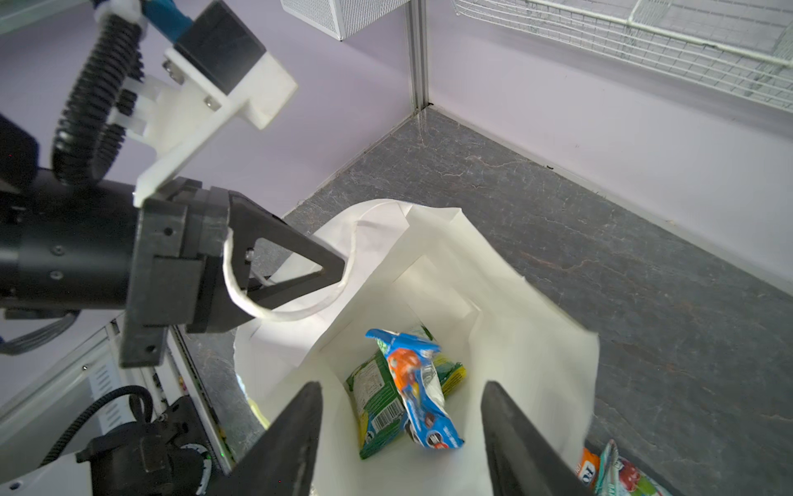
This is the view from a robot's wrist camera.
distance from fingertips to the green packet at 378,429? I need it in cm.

23.2

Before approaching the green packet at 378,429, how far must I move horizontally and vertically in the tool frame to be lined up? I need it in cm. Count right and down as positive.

-2.2, 20.2

